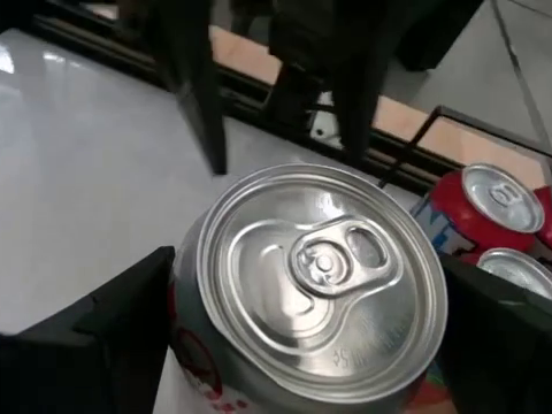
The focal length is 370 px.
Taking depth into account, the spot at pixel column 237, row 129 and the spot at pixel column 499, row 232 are 0.313 m apart.
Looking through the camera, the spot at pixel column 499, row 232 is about 0.223 m away.
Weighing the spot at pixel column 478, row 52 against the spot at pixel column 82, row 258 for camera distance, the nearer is the spot at pixel column 82, row 258.
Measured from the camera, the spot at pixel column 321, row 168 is 0.091 m away.
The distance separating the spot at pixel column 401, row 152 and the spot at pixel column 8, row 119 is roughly 0.464 m.
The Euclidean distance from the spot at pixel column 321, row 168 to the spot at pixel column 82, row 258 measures 0.282 m.
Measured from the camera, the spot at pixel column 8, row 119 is 0.368 m away.
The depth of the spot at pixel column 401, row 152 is 0.502 m.
